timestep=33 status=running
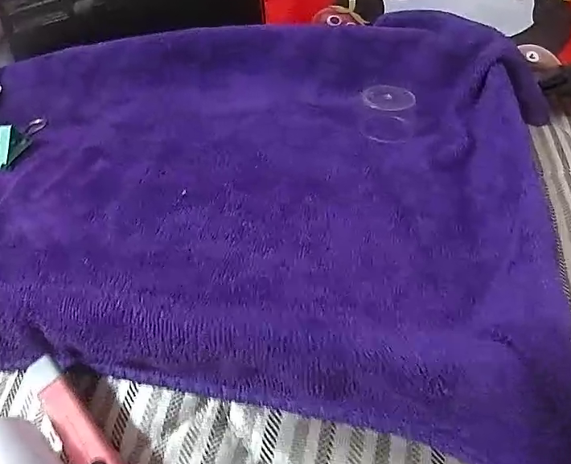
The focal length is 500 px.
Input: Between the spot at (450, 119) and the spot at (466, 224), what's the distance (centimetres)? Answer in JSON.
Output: {"answer_cm": 7.2}
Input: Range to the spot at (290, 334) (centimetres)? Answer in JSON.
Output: {"answer_cm": 11.1}
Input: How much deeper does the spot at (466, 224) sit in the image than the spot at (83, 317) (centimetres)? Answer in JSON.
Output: {"answer_cm": 5.6}
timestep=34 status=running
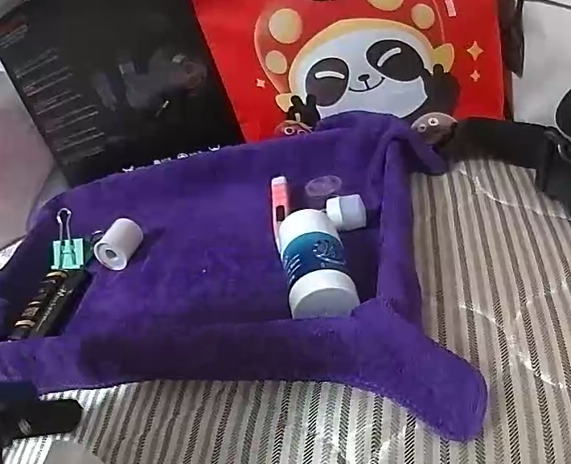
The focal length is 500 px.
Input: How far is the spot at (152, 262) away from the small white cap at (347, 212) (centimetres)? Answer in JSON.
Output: {"answer_cm": 15.5}
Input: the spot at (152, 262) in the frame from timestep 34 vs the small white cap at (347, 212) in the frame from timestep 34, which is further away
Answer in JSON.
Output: {"answer": "spot at (152, 262) in the frame from timestep 34"}
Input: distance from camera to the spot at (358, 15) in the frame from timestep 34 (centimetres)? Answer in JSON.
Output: {"answer_cm": 35.2}
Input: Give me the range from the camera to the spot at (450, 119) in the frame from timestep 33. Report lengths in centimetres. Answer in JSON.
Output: {"answer_cm": 23.0}
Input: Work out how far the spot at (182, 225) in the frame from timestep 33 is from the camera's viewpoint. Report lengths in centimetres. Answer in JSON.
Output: {"answer_cm": 19.7}
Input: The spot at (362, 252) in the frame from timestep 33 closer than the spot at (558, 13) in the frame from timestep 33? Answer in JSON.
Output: {"answer": true}
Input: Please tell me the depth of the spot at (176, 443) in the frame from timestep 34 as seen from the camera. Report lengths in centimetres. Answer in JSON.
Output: {"answer_cm": 23.7}
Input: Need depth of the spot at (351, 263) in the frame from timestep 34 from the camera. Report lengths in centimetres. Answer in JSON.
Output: {"answer_cm": 30.5}
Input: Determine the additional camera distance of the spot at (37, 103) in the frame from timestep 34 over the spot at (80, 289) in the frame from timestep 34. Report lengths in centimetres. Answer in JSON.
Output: {"answer_cm": 8.9}
